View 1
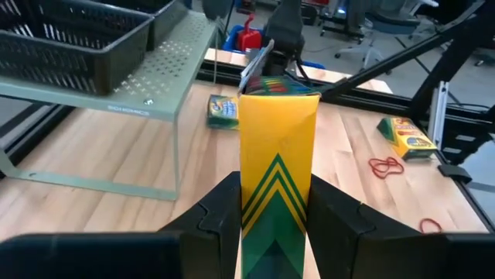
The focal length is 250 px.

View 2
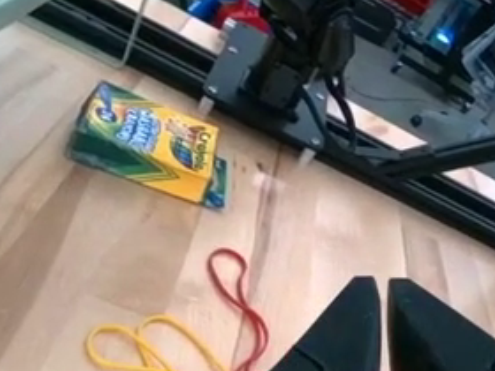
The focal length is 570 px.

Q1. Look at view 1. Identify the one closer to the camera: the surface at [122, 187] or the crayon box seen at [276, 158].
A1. The crayon box seen at [276, 158]

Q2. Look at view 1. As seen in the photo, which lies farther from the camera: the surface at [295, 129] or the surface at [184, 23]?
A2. The surface at [184, 23]

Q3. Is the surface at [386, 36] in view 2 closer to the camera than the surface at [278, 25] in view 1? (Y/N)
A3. N

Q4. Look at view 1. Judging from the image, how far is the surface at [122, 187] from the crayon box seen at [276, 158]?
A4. 327 millimeters

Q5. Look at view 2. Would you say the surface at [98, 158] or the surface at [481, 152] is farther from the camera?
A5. The surface at [481, 152]

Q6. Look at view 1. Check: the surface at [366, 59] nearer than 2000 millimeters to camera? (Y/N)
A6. N

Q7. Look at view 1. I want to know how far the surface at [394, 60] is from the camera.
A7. 529 millimeters

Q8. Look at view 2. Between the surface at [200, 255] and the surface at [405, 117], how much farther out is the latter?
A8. 2590 millimeters

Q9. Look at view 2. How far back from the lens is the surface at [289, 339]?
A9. 369 millimeters

